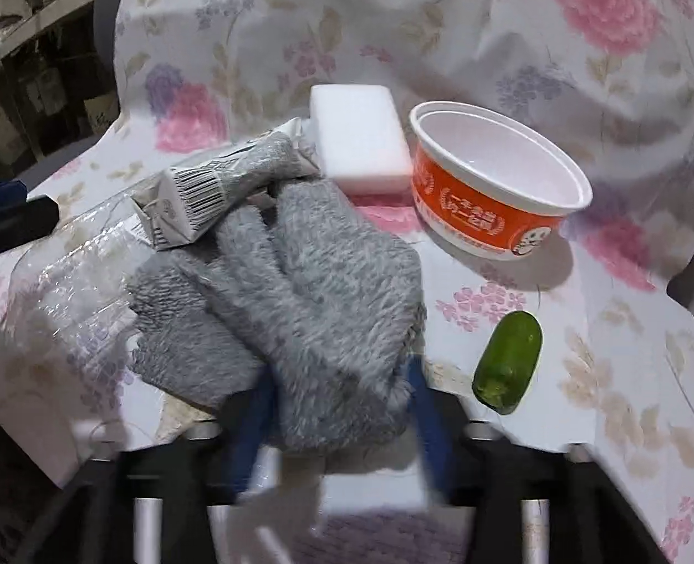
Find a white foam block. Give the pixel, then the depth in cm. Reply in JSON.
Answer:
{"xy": [359, 147], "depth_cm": 24.9}

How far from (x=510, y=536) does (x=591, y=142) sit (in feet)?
1.036

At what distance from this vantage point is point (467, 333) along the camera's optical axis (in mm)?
197

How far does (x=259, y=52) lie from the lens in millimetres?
275

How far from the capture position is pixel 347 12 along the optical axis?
233mm

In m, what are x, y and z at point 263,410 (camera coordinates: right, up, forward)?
(-0.024, -0.038, 0.093)

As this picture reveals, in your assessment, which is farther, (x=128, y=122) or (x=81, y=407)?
(x=128, y=122)

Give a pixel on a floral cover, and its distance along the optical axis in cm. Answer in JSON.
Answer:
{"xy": [614, 402], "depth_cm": 16.1}

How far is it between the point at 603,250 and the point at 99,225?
1.559ft

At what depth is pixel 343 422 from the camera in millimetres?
109

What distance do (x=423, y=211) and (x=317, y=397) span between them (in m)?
0.174

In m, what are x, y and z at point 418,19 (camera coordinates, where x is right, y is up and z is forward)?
(0.062, 0.222, 0.223)

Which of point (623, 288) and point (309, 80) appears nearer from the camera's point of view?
point (623, 288)

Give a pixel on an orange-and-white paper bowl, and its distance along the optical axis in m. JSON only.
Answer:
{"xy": [498, 186], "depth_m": 0.177}

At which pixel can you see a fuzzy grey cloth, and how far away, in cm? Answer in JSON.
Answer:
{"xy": [304, 291], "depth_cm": 13.5}

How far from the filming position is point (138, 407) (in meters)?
0.143

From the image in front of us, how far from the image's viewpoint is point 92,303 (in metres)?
0.179

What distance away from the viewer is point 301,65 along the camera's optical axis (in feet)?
0.921

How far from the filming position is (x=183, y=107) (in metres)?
0.347

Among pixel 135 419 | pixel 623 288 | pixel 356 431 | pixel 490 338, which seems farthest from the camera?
pixel 623 288

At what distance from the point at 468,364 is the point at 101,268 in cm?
25.4

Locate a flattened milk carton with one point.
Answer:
(220, 191)
